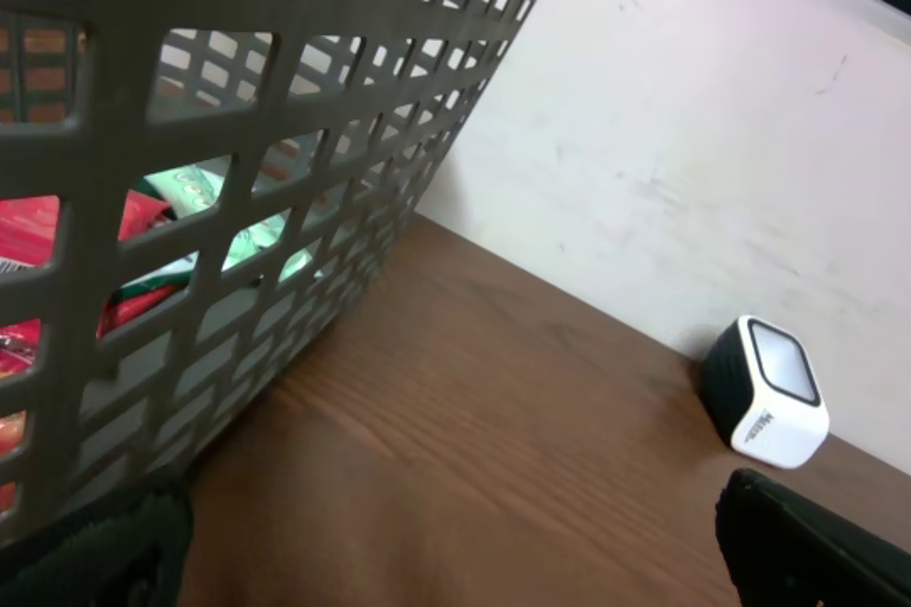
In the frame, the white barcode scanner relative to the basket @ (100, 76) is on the right.
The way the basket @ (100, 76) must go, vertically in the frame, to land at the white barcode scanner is down.
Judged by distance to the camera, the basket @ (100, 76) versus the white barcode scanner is closer.
